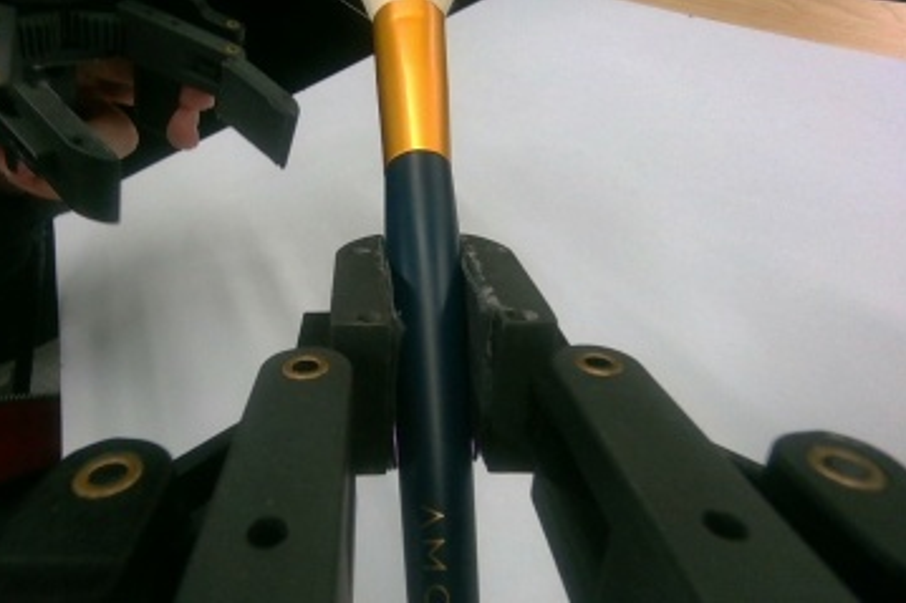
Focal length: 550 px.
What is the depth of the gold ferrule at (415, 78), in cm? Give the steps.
Real size ≈ 1.4 cm
Edges: (379, 81), (444, 77)
Size in the image = √((444 - 379)² + (81 - 77)²) = 65 px
Distance from the camera = focal length × real size / size in the image = 550 × 1.4 / 65 = 11.8 cm
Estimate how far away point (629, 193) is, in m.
0.292
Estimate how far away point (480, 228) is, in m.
0.308
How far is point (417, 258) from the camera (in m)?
0.101
